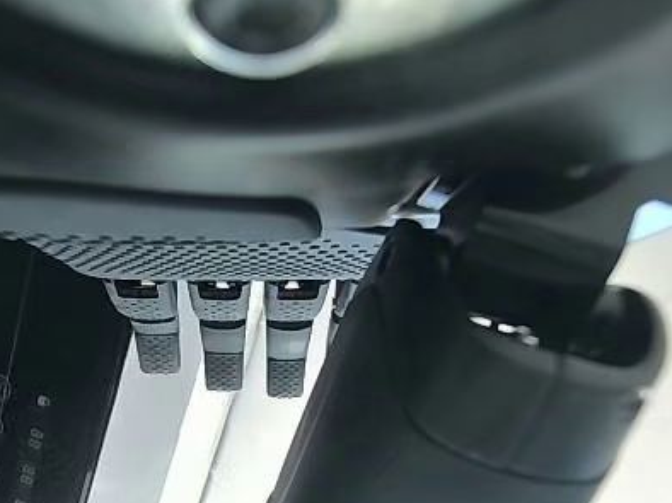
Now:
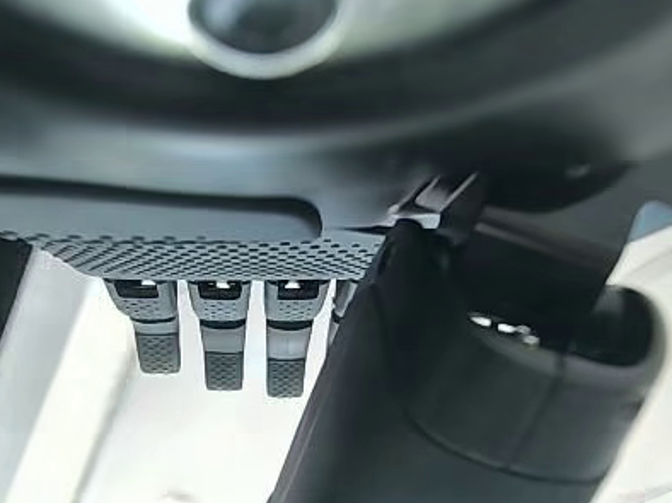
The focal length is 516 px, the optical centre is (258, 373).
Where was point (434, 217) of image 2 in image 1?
on the gripper
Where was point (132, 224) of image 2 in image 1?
on the gripper
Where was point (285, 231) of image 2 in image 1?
on the gripper
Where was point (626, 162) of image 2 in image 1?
on the gripper
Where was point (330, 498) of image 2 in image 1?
on the gripper
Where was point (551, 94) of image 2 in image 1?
on the gripper
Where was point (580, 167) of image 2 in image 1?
on the gripper
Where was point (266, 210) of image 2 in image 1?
on the gripper
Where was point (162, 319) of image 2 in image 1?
on the gripper
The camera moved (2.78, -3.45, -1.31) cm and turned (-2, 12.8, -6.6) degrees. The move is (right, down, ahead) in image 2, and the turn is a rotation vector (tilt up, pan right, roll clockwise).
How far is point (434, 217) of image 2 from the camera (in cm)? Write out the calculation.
Same point in image 1: it moves with the camera, so can't triangulate
Depth ≈ 5.9 cm
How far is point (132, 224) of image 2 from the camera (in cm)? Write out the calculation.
Same point in image 1: it moves with the camera, so can't triangulate
Depth ≈ 6.7 cm
